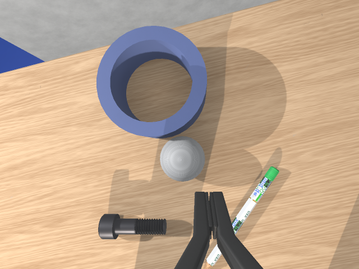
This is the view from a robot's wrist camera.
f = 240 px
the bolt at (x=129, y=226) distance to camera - 24.2 centimetres.
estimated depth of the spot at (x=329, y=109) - 24.9 centimetres.
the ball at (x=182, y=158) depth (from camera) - 21.6 centimetres.
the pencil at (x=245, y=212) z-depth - 24.3 centimetres.
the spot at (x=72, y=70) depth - 27.7 centimetres.
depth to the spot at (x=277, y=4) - 26.0 centimetres.
